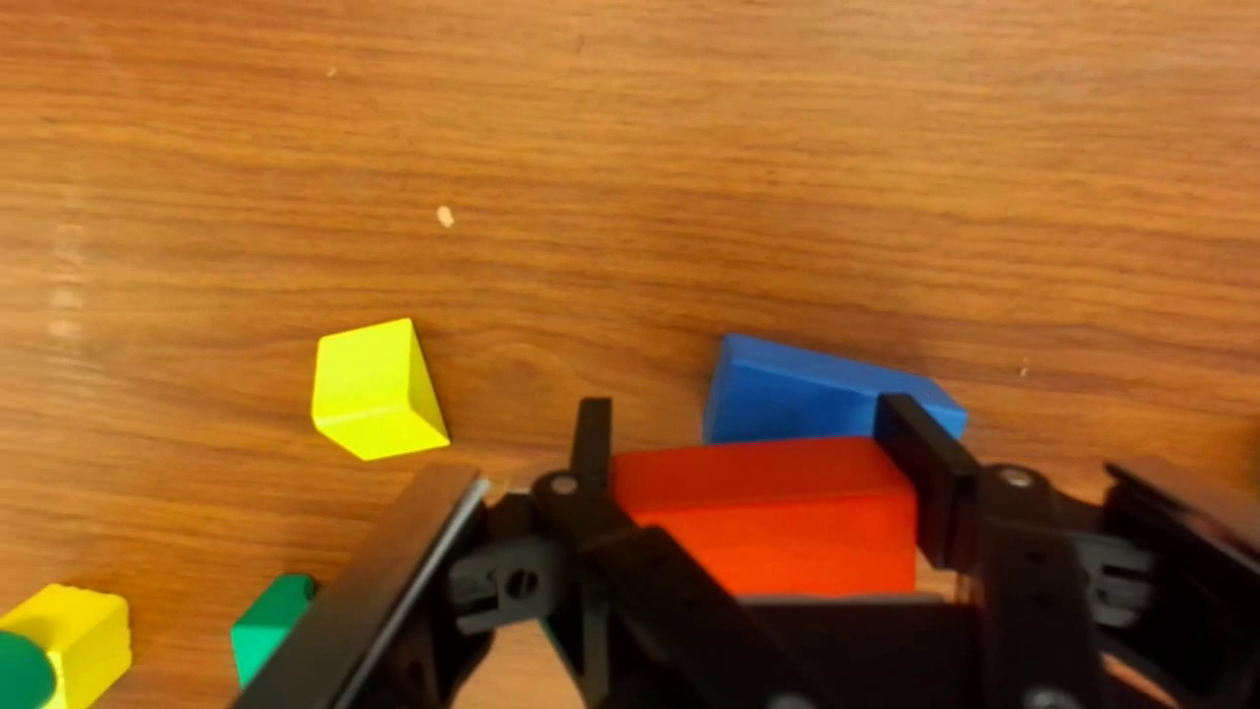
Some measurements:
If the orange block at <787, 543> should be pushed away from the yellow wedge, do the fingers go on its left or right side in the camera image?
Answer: Left.
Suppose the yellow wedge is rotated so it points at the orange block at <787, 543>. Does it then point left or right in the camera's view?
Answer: Right.
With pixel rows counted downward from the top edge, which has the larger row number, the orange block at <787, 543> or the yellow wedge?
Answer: The orange block.
